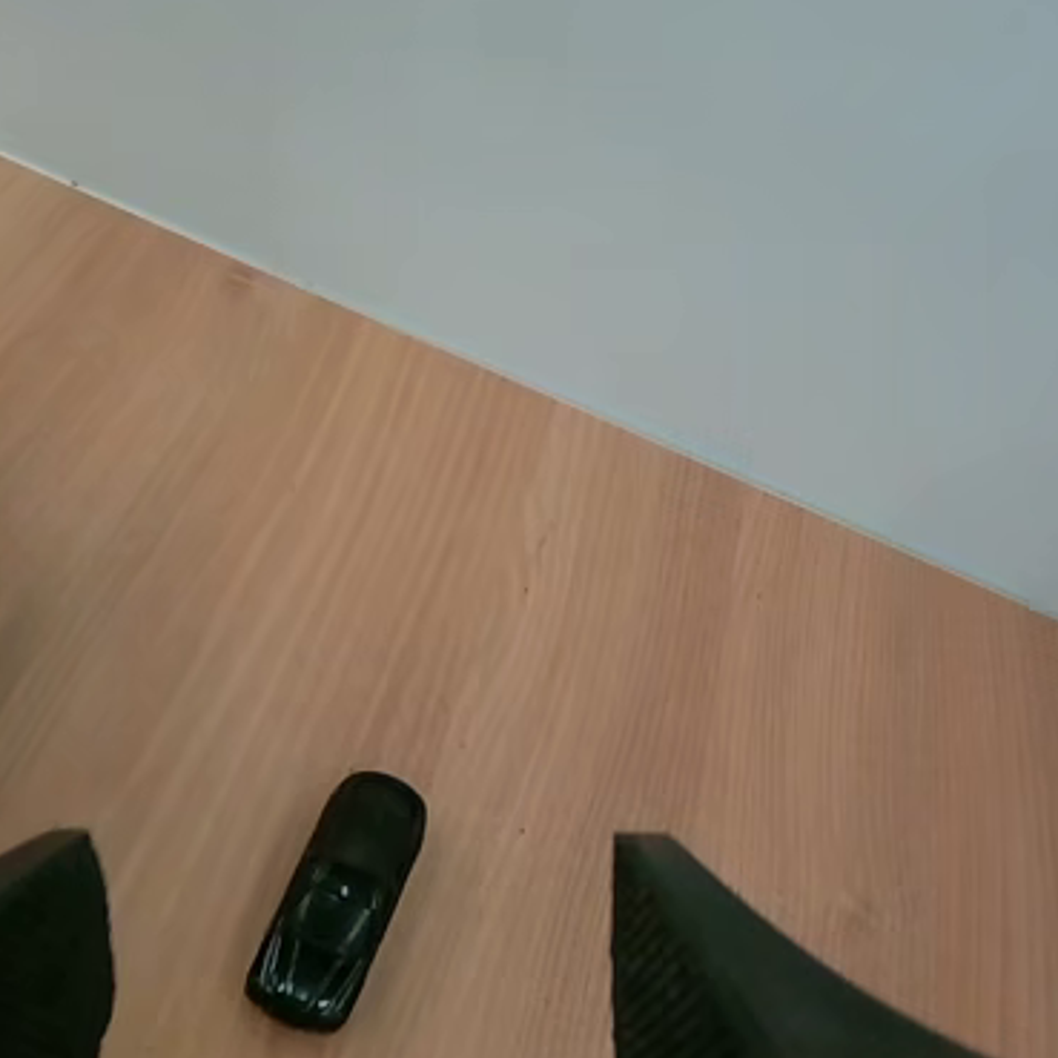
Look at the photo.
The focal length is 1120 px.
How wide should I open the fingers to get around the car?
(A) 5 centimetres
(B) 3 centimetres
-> B
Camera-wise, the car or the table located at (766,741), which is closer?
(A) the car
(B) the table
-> A
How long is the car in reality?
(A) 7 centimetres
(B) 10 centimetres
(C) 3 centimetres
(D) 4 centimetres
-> A
